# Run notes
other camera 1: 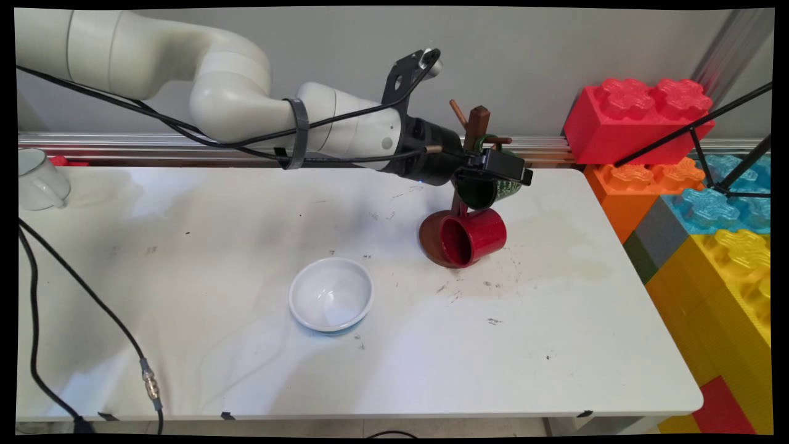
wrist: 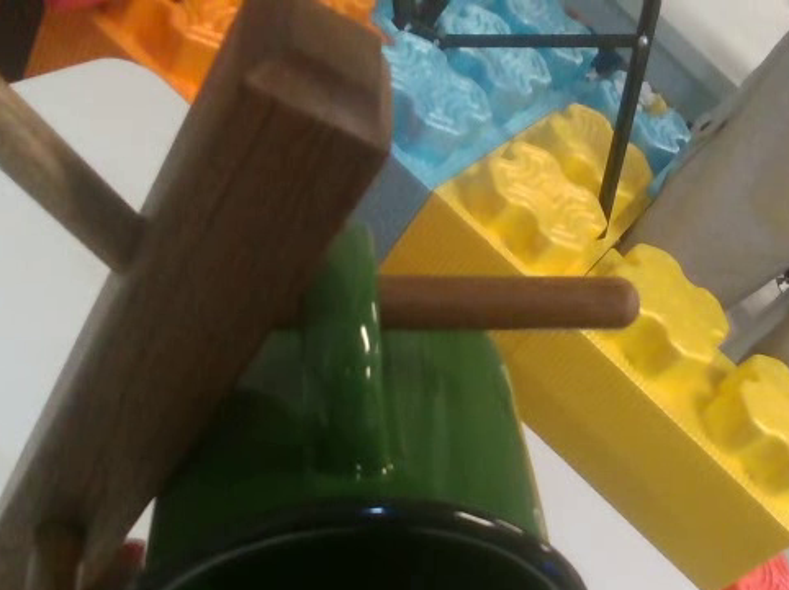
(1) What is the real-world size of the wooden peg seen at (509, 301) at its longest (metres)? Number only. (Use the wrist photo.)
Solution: 0.044
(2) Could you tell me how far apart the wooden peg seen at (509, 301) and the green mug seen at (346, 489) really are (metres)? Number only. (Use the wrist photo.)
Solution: 0.042
